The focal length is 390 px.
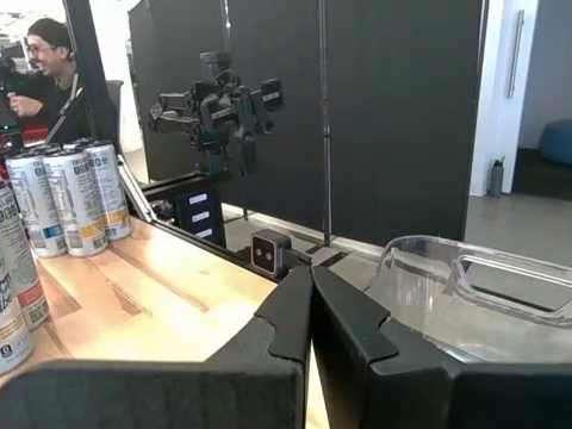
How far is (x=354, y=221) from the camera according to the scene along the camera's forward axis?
240.3cm

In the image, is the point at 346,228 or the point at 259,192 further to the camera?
the point at 259,192

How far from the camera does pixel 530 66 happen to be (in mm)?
3230

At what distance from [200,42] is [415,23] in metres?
1.550

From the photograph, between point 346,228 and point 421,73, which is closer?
point 421,73

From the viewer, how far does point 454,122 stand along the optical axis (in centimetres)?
186.1

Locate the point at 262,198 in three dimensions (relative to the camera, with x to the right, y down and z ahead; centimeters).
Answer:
(-17.3, -11.7, 284.1)

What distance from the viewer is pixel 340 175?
236.2 centimetres

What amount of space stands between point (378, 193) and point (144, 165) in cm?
235.3

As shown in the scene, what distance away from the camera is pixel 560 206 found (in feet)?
10.014

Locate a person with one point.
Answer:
(47, 72)

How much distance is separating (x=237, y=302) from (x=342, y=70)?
1.944 metres

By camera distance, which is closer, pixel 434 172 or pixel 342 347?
pixel 342 347

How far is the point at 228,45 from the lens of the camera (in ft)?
8.452

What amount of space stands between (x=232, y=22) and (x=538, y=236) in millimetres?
2458

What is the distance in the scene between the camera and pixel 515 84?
3.058 m

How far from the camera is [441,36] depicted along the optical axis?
1.776 m

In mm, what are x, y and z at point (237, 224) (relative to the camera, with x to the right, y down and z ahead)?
(-385, 81, 3067)
